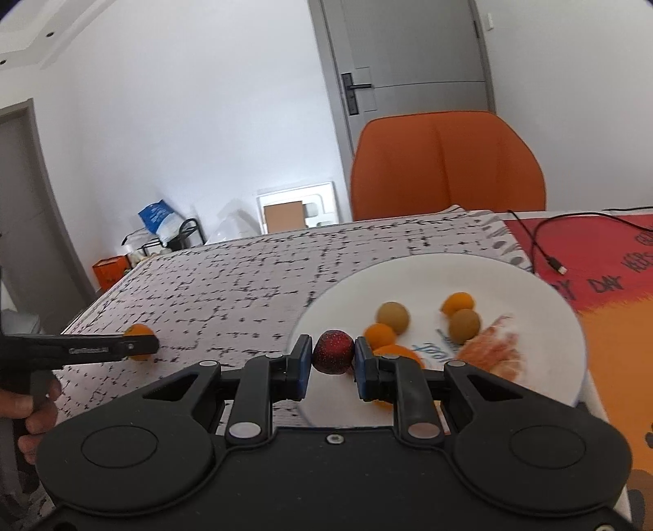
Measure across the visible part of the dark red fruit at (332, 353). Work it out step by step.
Physical size ≈ 1.9 cm
Endpoints: (329, 374), (337, 330)
Apparent size = √((337 - 329)² + (374 - 330)²) = 45 px
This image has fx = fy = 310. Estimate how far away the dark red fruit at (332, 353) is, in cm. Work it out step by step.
Distance from the camera = focal length × physical size / apparent size = 310 × 1.9 / 45 = 13.1 cm
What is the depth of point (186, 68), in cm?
134.9
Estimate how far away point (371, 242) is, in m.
0.390
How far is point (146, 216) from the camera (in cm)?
162.1
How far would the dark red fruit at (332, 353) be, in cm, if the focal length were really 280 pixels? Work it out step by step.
Distance from the camera = focal length × physical size / apparent size = 280 × 1.9 / 45 = 11.8 cm
